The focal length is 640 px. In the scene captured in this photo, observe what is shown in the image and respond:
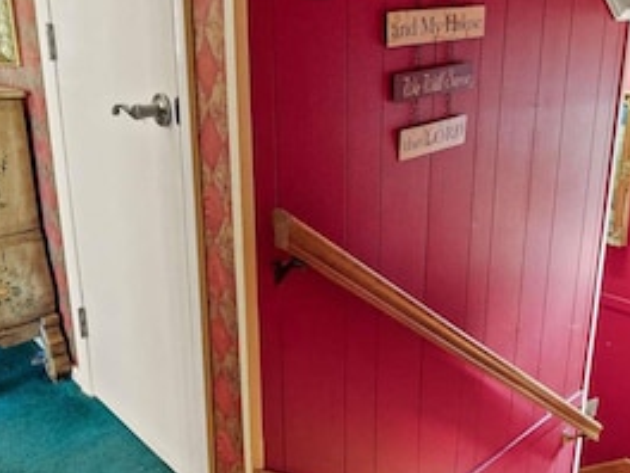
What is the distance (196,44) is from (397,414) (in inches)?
42.5

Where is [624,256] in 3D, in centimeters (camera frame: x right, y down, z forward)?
(156, 9, 326)

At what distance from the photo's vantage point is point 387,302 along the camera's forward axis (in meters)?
1.41

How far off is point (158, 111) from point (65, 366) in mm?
1127

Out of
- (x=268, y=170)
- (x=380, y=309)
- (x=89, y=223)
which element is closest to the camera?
(x=268, y=170)

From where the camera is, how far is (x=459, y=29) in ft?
5.01

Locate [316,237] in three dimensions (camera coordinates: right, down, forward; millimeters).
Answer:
(2, -1, 1246)

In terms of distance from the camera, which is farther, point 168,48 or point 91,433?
point 91,433

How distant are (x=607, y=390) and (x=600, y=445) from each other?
1.09ft

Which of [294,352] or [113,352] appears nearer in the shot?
[294,352]

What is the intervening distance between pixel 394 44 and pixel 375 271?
20.1 inches

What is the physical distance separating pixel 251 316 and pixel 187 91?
45cm

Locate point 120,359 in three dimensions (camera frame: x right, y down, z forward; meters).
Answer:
(-0.54, 0.33, 1.79)

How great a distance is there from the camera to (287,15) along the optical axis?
1.16 metres

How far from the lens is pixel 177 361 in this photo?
1.52 meters

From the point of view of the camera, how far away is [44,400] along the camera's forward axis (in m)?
1.96

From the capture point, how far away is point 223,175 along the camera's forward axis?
3.93 ft

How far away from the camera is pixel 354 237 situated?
1.43 meters

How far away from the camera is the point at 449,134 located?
5.17ft

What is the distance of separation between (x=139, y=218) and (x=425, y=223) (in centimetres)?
70

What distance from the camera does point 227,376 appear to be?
1343mm

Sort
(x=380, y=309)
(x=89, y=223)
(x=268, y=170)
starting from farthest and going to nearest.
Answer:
1. (x=89, y=223)
2. (x=380, y=309)
3. (x=268, y=170)

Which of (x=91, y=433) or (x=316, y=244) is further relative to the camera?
(x=91, y=433)
